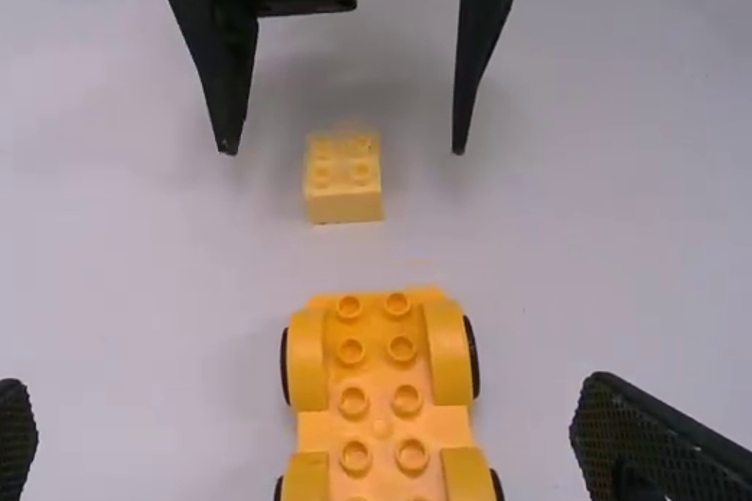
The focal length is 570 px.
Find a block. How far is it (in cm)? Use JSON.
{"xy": [342, 191], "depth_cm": 22.9}
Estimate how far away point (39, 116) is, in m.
0.33
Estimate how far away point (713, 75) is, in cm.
26.5
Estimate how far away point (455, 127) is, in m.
0.21
